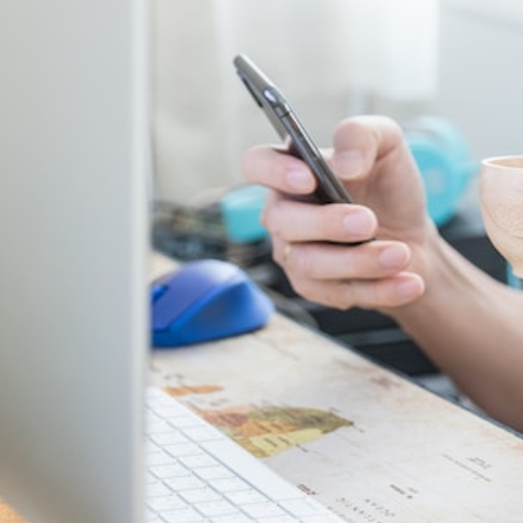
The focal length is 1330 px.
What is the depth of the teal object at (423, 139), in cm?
147.9
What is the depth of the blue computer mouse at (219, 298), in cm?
106.1
